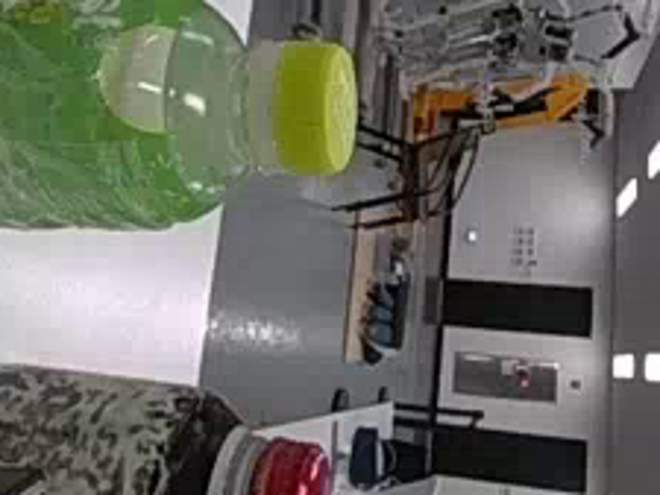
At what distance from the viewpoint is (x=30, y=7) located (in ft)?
0.44

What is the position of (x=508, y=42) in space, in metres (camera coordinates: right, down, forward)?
(1.011, -1.164, 3.517)

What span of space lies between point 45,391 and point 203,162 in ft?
0.42

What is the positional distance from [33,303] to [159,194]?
160 mm

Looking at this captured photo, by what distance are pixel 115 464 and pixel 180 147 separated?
114 mm

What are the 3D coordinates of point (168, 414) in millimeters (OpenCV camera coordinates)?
(-52, 54, 209)

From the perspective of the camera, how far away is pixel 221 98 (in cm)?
14.0

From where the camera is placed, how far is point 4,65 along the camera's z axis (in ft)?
0.43

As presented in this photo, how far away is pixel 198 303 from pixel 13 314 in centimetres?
16.5

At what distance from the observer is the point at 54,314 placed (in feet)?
0.93

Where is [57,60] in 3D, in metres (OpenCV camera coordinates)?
(-0.055, -0.038, 0.130)

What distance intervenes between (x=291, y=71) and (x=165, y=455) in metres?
0.13

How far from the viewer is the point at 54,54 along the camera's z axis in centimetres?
13.0

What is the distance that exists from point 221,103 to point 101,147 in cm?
2.7

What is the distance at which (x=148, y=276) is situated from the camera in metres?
0.36

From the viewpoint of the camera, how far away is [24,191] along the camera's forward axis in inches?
5.62

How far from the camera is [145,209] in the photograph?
14.3 cm

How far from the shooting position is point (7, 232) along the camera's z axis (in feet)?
0.83
